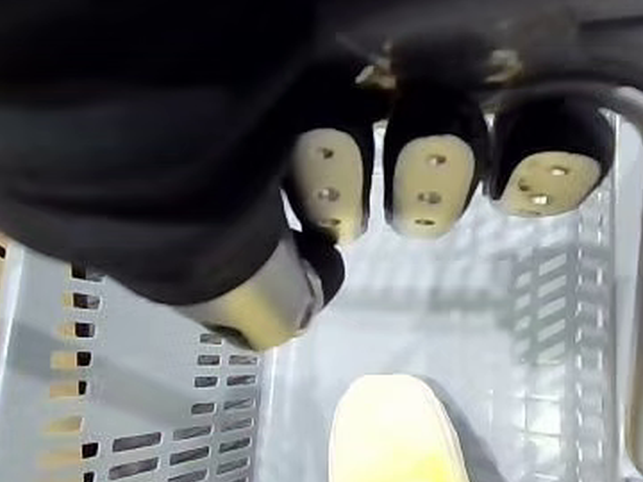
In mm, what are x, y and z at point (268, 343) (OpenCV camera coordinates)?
(-10, 20, 103)

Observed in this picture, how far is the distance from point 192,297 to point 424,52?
4.4 cm

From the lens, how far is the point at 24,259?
0.594 feet

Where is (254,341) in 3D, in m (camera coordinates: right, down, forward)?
(-0.012, 0.019, 0.101)

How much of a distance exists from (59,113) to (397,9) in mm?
34

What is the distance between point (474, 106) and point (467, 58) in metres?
0.015

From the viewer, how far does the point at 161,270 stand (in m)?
0.067

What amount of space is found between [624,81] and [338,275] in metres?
0.073

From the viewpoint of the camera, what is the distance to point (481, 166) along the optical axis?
85 mm

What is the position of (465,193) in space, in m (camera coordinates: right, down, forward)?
(0.024, -0.008, 0.091)

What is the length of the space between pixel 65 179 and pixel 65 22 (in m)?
0.016

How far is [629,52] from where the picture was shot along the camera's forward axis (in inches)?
2.22

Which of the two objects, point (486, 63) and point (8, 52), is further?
point (486, 63)

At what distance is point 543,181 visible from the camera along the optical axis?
84mm

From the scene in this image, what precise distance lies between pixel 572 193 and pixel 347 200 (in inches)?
1.46

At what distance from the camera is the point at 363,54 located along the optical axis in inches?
2.55

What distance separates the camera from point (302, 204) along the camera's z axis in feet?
0.318

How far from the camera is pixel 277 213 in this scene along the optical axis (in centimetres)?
7.8

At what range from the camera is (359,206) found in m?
0.101
